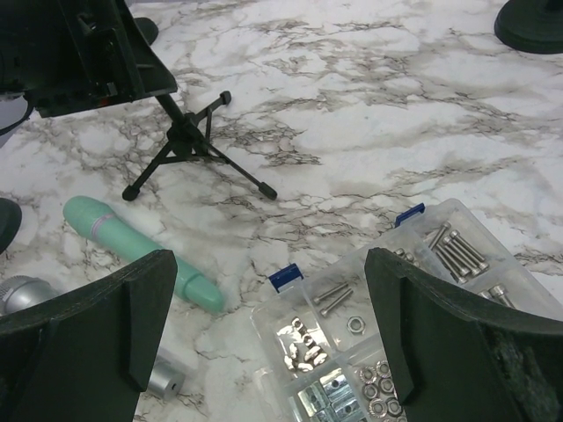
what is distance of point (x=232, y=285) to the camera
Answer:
Roughly 34.2 centimeters.
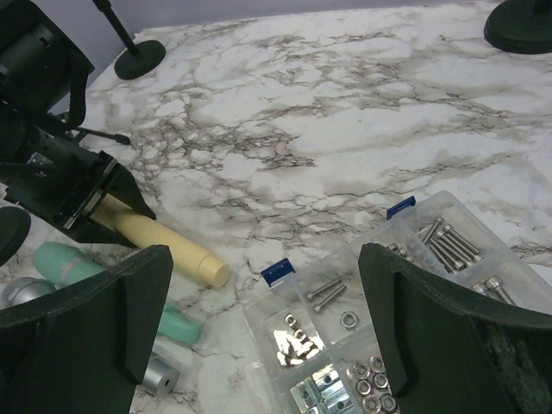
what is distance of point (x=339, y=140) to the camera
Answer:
Roughly 40.3 centimeters.
